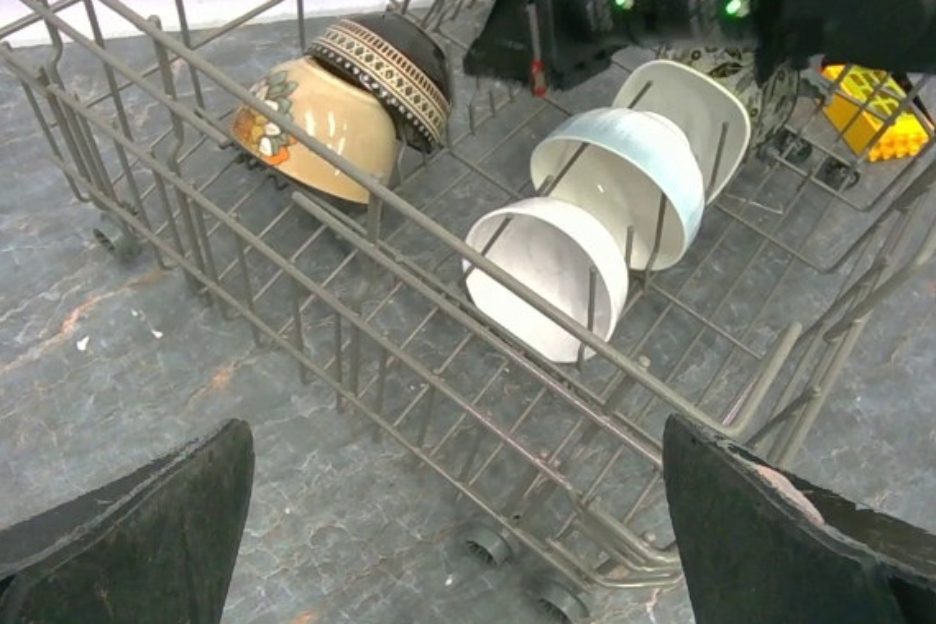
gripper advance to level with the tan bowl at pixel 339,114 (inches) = 12.2
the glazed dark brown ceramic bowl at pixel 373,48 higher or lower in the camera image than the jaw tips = higher
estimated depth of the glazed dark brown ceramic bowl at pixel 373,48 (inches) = 18.1
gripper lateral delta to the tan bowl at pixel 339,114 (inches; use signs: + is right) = -2.9
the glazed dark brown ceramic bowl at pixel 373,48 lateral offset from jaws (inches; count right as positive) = -2.1
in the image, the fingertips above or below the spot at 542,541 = above
